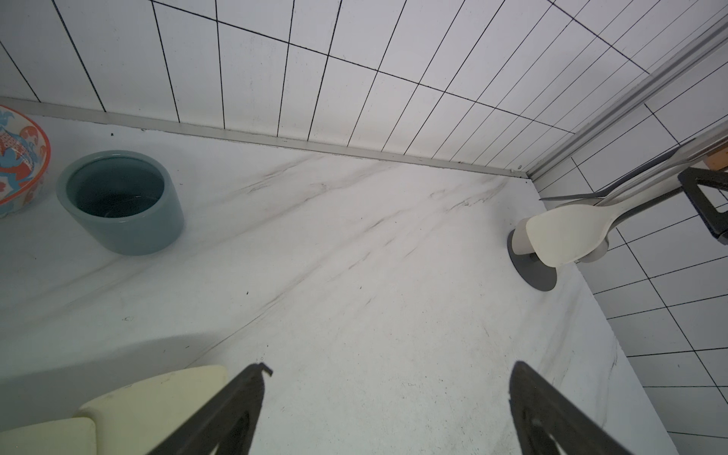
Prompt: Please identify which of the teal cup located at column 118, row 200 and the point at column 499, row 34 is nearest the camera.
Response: The nearer one is the teal cup located at column 118, row 200.

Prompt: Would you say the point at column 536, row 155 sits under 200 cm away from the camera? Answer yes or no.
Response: yes

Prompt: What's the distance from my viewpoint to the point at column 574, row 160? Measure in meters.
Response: The point at column 574, row 160 sits about 0.69 m away.

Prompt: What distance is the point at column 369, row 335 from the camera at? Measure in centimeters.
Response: I'd say 34 cm.

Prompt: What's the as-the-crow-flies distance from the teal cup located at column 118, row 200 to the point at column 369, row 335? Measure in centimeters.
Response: Straight line: 32 cm.

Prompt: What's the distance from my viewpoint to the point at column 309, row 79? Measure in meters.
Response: I'd estimate 0.37 m.

